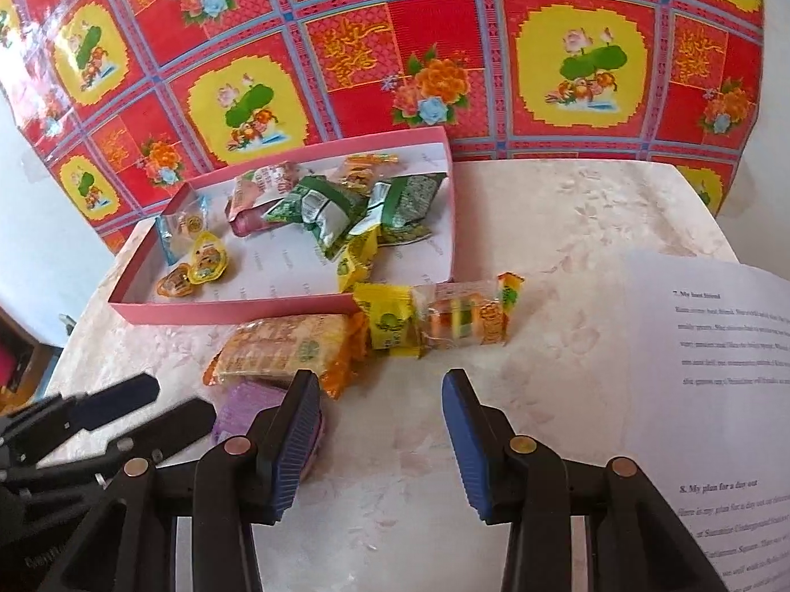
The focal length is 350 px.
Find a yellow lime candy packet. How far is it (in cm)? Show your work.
Pixel: (387, 305)
Opposite edges: (367, 317), (413, 311)
Apparent size = √((413 - 367)² + (317 - 311)²) = 46 px
Physical size ≈ 2.1 cm
Depth = focal length × physical size / apparent size = 350 × 2.1 / 46 = 16.0 cm
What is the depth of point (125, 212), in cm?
38.2
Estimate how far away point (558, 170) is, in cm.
25.1
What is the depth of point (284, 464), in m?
0.07
